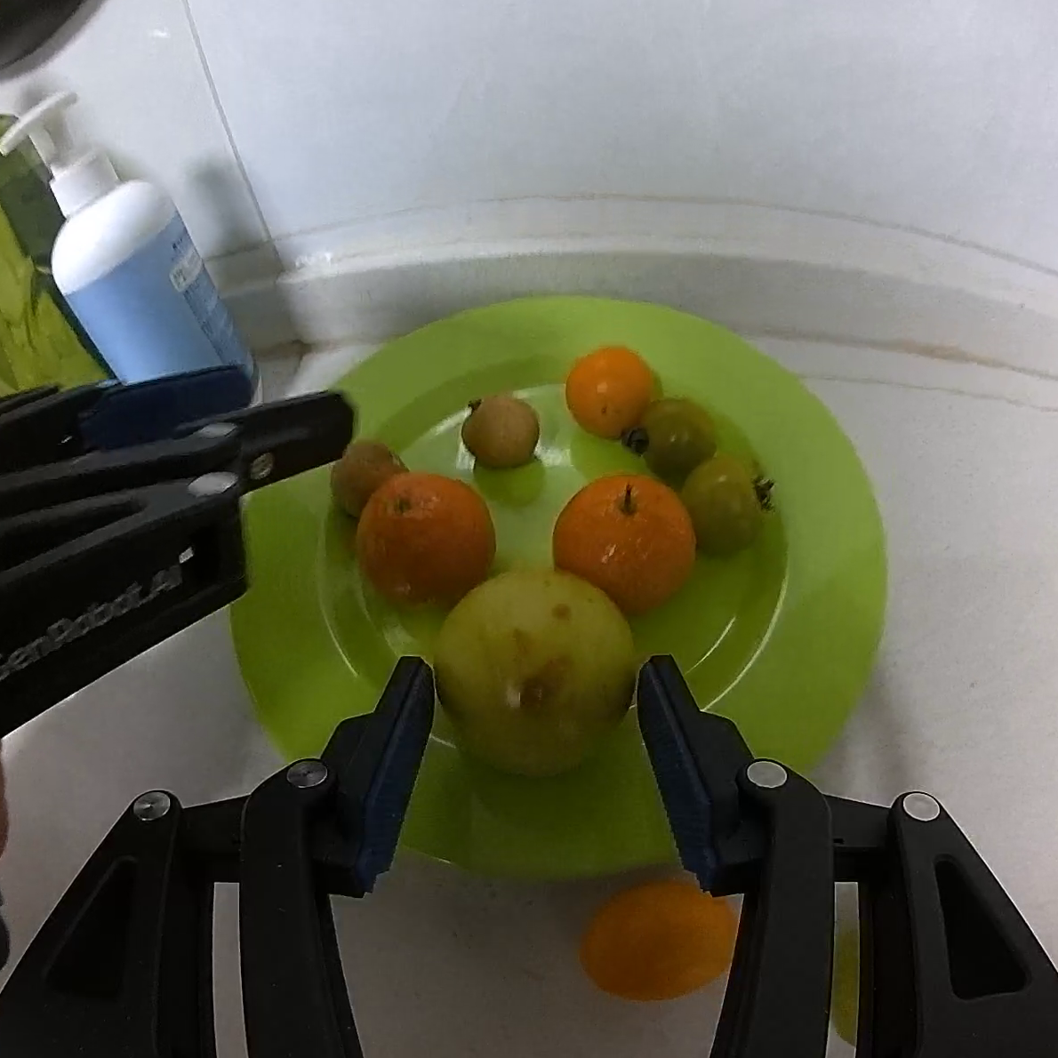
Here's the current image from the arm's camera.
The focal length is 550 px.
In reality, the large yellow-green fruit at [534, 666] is 4.8 cm wide.
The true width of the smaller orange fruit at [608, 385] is 3.3 cm.
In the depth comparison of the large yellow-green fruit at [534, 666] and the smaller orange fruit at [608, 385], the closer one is the large yellow-green fruit.
